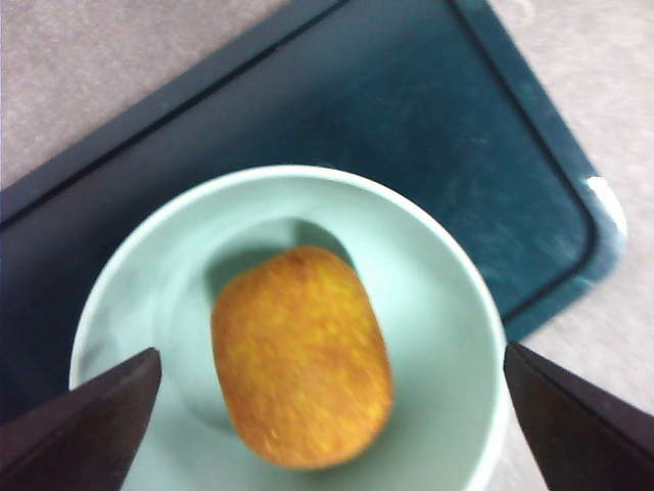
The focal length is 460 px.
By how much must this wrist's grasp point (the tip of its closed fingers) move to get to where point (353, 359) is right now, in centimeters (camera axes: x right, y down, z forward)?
(0.5, 0.6, 2.4)

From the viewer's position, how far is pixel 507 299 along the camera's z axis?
19.4 cm

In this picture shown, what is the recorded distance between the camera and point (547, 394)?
0.10 meters

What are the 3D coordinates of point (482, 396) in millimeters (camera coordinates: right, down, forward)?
(47, 47, 147)

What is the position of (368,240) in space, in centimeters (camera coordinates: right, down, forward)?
(1.3, -0.2, 18.0)

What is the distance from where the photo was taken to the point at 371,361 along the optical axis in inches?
5.95

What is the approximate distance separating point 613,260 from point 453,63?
4.25 inches

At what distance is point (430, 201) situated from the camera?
193mm

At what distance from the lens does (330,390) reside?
0.465ft

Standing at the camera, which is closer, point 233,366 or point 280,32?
point 233,366

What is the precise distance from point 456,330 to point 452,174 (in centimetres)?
6.7

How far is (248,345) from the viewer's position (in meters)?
0.14

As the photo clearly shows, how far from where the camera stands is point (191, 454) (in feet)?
0.58

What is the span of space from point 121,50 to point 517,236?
0.18 meters

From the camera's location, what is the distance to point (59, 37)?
0.19 m

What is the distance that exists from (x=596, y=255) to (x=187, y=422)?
0.18 m

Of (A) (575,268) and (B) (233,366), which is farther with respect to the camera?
(A) (575,268)

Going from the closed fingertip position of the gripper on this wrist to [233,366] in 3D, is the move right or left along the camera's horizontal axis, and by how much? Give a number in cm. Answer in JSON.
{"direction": "left", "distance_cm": 3.3}

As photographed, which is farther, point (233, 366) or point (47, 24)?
point (47, 24)

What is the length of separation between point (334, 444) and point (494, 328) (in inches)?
2.38

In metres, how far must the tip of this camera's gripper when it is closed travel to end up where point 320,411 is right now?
0.03

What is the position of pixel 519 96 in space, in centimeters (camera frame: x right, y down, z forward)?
(7.6, -6.2, 19.2)

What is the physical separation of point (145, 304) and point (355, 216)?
8.1cm

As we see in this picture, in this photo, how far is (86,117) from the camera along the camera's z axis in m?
0.19

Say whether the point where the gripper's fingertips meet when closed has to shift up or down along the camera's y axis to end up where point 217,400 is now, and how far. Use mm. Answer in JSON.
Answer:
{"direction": "down", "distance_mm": 32}
